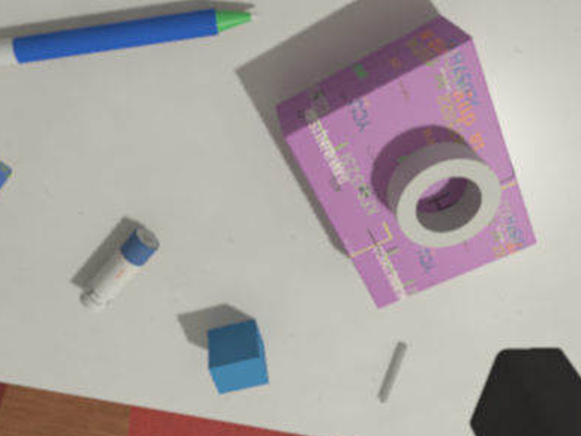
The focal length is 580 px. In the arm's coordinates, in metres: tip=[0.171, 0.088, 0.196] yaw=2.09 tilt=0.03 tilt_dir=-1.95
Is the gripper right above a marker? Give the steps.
Marker: pixel (114, 36)
Spot straight below the gripper: (203, 33)
Error right in the image ≈ -0.042 m
Error up in the image ≈ 0.002 m
Image right, in the arm's axes = (cos(yaw), sin(yaw)) = (cos(2.09), sin(2.09)) = (-0.496, 0.868)
Image up, in the arm's axes = (-sin(yaw), cos(yaw)) = (-0.868, -0.496)
Move = error right * image right + error up * image up = -0.042 * (-0.496, 0.868) + 0.002 * (-0.868, -0.496) = (0.019, -0.037) m
Target = tip + move = (0.171, 0.088) + (0.019, -0.037) = (0.190, 0.051) m
Distance to move = sqrt(0.019^2 + (-0.037)^2) = 0.042 m
Lined up (within 0.02 m)? 0.042 >= 0.02, so no
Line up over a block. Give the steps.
Block: pixel (236, 357)
Spot straight below the gripper: (203, 33)
Error right in the image ≈ 0.019 m
Error up in the image ≈ -0.198 m
Image right, in the arm's axes = (cos(yaw), sin(yaw)) = (cos(2.09), sin(2.09)) = (-0.496, 0.868)
Image up, in the arm's axes = (-sin(yaw), cos(yaw)) = (-0.868, -0.496)
Move = error right * image right + error up * image up = 0.019 * (-0.496, 0.868) + (-0.198) * (-0.868, -0.496) = (0.162, 0.115) m
Target = tip + move = (0.171, 0.088) + (0.162, 0.115) = (0.333, 0.203) m
Distance to move = sqrt(0.162^2 + 0.115^2) = 0.199 m
Lined up before moving (within 0.02 m)? 0.199 >= 0.02, so no
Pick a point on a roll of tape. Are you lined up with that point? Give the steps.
Roll of tape: pixel (454, 217)
Spot straight below the gripper: (203, 33)
Error right in the image ≈ 0.129 m
Error up in the image ≈ -0.080 m
Image right, in the arm's axes = (cos(yaw), sin(yaw)) = (cos(2.09), sin(2.09)) = (-0.496, 0.868)
Image up, in the arm's axes = (-sin(yaw), cos(yaw)) = (-0.868, -0.496)
Move = error right * image right + error up * image up = 0.129 * (-0.496, 0.868) + (-0.080) * (-0.868, -0.496) = (0.005, 0.152) m
Target = tip + move = (0.171, 0.088) + (0.005, 0.152) = (0.176, 0.240) m
Distance to move = sqrt(0.005^2 + 0.152^2) = 0.152 m
Lined up (within 0.02 m)? 0.152 >= 0.02, so no
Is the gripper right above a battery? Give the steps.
Battery: pixel (119, 269)
Spot straight below the gripper: (203, 33)
Error right in the image ≈ -0.054 m
Error up in the image ≈ -0.136 m
Image right, in the arm's axes = (cos(yaw), sin(yaw)) = (cos(2.09), sin(2.09)) = (-0.496, 0.868)
Image up, in the arm's axes = (-sin(yaw), cos(yaw)) = (-0.868, -0.496)
Move = error right * image right + error up * image up = -0.054 * (-0.496, 0.868) + (-0.136) * (-0.868, -0.496) = (0.145, 0.021) m
Target = tip + move = (0.171, 0.088) + (0.145, 0.021) = (0.316, 0.109) m
Distance to move = sqrt(0.145^2 + 0.021^2) = 0.147 m
Lined up (within 0.02 m)? 0.147 >= 0.02, so no
